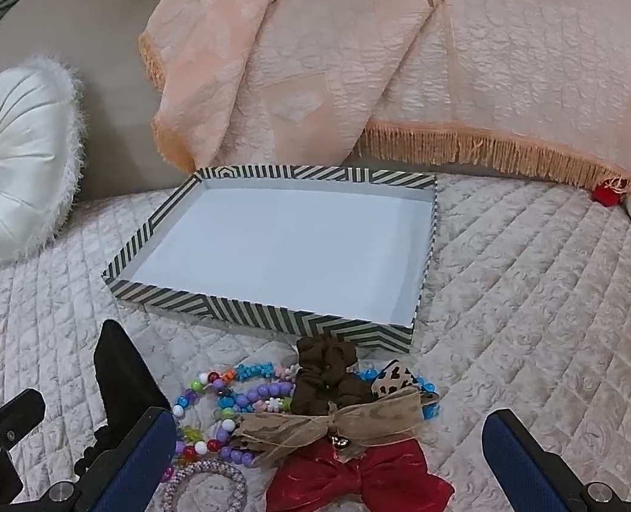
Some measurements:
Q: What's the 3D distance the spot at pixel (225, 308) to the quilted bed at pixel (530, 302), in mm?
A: Roughly 276 millimeters.
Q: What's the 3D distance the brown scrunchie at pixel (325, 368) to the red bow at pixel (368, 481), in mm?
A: Roughly 89 millimeters.
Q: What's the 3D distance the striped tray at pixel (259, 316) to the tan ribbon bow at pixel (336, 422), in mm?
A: Roughly 120 millimeters.
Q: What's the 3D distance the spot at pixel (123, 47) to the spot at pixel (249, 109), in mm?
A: Roughly 266 millimeters.
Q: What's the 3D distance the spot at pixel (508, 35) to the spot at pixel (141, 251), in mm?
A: Roughly 526 millimeters.
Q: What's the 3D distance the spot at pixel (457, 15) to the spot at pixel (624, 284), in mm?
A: Roughly 366 millimeters.
